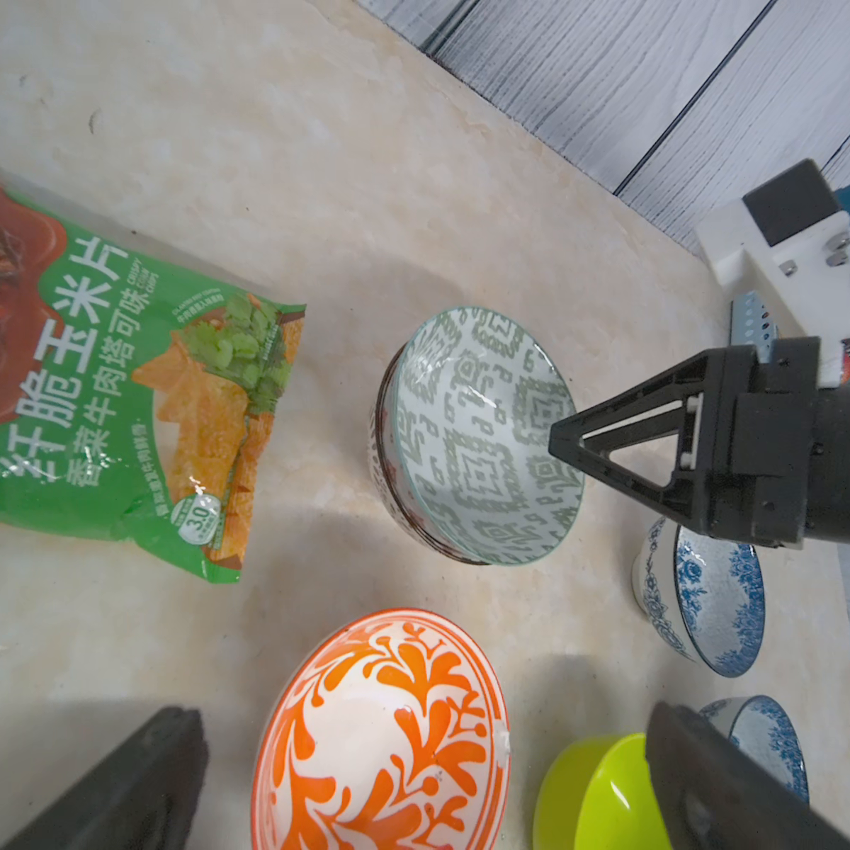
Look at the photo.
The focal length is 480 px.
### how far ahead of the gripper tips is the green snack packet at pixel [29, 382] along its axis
9.1 centimetres

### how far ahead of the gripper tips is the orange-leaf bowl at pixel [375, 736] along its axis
8.1 centimetres

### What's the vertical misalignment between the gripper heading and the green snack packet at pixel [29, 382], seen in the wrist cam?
3.3 centimetres up

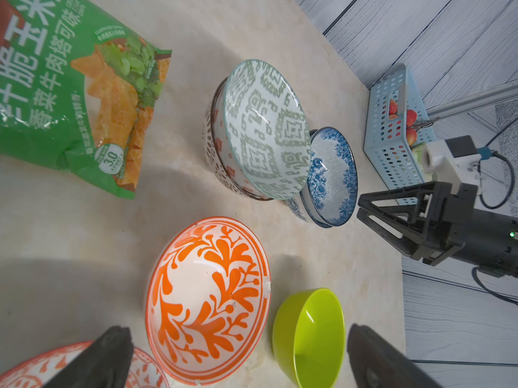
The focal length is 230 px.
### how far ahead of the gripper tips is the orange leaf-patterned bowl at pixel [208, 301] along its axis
9.2 centimetres

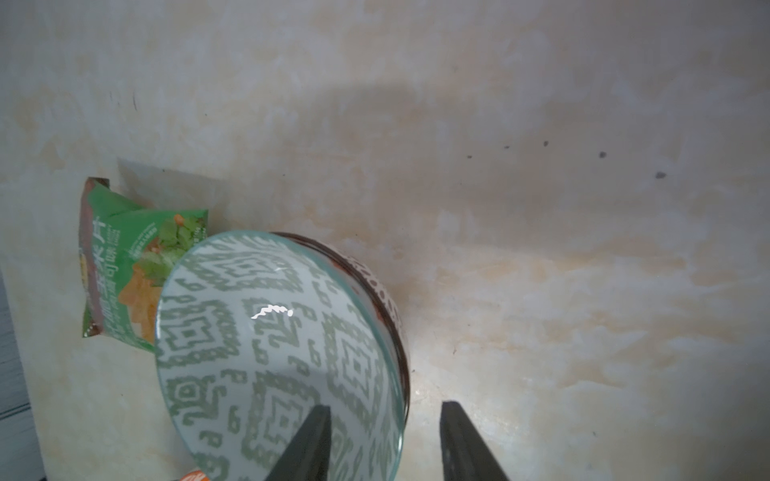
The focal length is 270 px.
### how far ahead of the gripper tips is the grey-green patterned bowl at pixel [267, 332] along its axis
3.9 centimetres

